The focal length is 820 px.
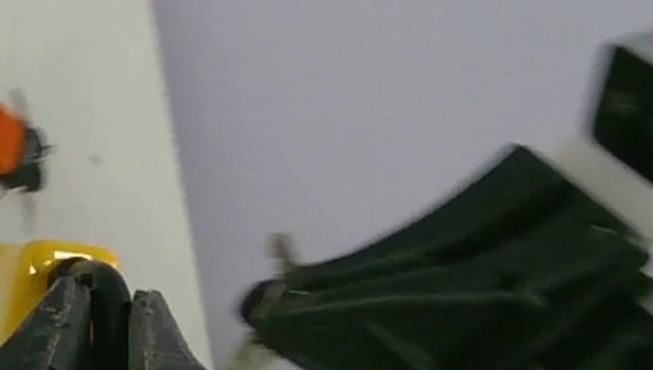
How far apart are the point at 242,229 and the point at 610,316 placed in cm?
63.7

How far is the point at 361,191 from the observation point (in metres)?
0.87

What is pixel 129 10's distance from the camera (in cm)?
78.2

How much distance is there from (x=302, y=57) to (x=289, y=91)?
0.04 meters

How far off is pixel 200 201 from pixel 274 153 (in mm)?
99

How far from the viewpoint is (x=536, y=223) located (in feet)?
0.96

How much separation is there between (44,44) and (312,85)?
0.32 metres

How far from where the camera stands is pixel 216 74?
2.890 feet

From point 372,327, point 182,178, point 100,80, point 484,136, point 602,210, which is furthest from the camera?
point 182,178

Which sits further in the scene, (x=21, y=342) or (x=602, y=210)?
(x=602, y=210)

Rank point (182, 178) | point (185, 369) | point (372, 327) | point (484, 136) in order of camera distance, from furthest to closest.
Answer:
point (182, 178) → point (484, 136) → point (372, 327) → point (185, 369)

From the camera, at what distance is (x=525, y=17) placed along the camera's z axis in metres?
0.82

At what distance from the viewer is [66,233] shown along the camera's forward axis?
0.61 metres

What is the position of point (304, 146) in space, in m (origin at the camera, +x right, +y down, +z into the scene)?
(-0.026, -0.040, 0.874)

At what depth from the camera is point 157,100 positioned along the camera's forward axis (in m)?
0.82

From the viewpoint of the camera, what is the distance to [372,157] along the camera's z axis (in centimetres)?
86.5

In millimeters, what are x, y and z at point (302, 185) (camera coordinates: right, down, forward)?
(-28, 1, 881)

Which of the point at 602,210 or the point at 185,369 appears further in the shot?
the point at 602,210

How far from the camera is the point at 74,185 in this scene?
63.0 cm

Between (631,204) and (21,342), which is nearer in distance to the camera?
(21,342)

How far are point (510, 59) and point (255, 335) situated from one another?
630 mm

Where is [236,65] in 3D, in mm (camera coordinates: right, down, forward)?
(-97, -128, 876)

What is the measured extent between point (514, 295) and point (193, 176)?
0.67 metres
